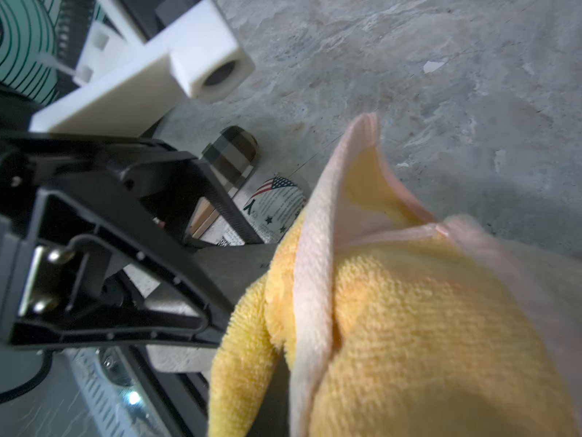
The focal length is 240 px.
- Say whether point (184, 263) sits closer to the lens than point (19, 77) does. Reply YES or NO.
- YES
- Say whether point (40, 343) sits closer to the lens than point (400, 23) does. Reply YES or NO.
- YES
- Say whether point (553, 113) sits closer to the lens than point (435, 76) does. Reply YES or NO.
- YES
- Can you tell how far point (391, 20) is from the camera? Give it in cm. No need to be exact. Reply in plain English.
- The estimated depth of point (391, 20) from the camera is 30 centimeters.
- Measure how far point (19, 77) and point (400, 23) are from each other. Give it in cm. No need to be exact. Reply in plain English.
- Point (400, 23) lies at a distance from point (19, 77) of about 65 centimeters.
